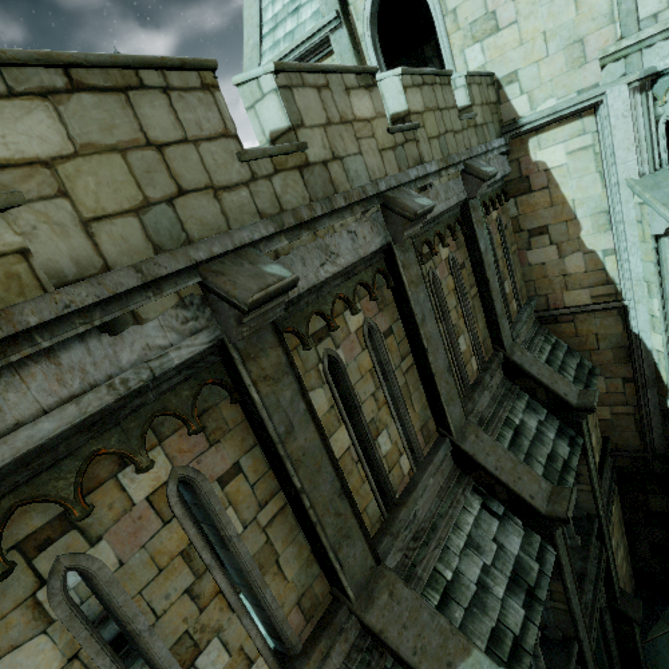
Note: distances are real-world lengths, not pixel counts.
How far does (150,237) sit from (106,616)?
18.6 ft

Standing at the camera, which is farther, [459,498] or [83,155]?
[459,498]

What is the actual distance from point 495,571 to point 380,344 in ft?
12.9

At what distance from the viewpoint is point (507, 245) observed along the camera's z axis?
35.4 ft

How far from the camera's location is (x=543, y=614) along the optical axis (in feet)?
25.2

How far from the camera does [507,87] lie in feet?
33.9

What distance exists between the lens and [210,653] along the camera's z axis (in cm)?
367

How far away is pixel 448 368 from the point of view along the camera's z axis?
7.11 meters

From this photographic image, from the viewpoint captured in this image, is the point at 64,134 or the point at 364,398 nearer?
the point at 64,134

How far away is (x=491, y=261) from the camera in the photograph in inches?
360

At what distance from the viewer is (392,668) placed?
194 inches

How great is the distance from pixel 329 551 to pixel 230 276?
3.07m

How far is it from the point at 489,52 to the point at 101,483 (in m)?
11.7

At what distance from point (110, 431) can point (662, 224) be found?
10.8 metres

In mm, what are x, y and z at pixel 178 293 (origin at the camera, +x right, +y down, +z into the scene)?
(-1265, -320, 3589)

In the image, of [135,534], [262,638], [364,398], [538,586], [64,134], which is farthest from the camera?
[538,586]

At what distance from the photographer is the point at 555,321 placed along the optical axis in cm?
1187

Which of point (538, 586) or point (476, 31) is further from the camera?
point (476, 31)

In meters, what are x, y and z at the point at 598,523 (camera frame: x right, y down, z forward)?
(6.42, 4.60, 9.83)

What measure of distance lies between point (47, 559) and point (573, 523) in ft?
35.7

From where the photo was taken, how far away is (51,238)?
9.71ft

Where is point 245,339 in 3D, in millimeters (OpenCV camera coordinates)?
(-817, 57, 4028)

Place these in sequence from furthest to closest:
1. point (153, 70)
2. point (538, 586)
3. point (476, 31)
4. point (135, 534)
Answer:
1. point (476, 31)
2. point (538, 586)
3. point (153, 70)
4. point (135, 534)
